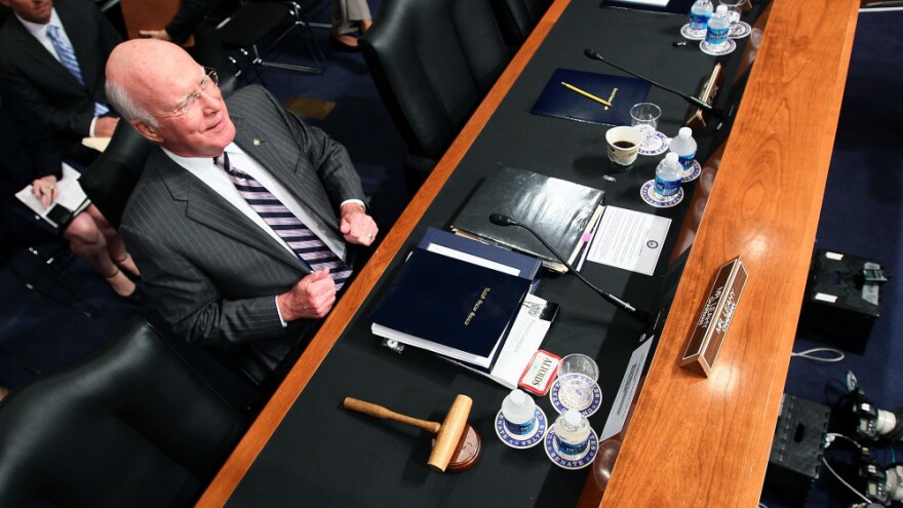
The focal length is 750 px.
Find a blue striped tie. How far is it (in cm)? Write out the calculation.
Pixel: (286, 224)
Opposite edges: (217, 157), (345, 280)
Apparent size = √((345 − 217)² + (280 − 157)²) = 178 px
Actual size ≈ 43.1 cm
Distance from the camera = focal length × actual size ÷ apparent size = 750 × 43.1 ÷ 178 = 181.6 cm
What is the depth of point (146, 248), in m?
1.592
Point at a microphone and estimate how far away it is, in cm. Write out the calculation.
Pixel: (602, 294)
Opposite edges: (489, 213), (648, 322)
Apparent size = √((648 − 489)² + (322 − 213)²) = 193 px
Actual size ≈ 36.4 cm
Distance from the camera = focal length × actual size ÷ apparent size = 750 × 36.4 ÷ 193 = 141.5 cm
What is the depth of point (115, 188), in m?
1.646
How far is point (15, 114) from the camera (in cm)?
238.4
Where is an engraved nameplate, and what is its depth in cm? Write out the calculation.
Pixel: (715, 318)
Opposite edges: (694, 372), (739, 257)
Apparent size = √((739 − 694)² + (372 − 257)²) = 123 px
Actual size ≈ 19.8 cm
Distance from the camera = focal length × actual size ÷ apparent size = 750 × 19.8 ÷ 123 = 120.7 cm
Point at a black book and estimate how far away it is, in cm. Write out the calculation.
Pixel: (450, 308)
Opposite edges: (379, 304), (518, 310)
Apparent size = √((518 − 379)² + (310 − 304)²) = 139 px
Actual size ≈ 27.4 cm
Distance from the camera = focal length × actual size ÷ apparent size = 750 × 27.4 ÷ 139 = 147.8 cm
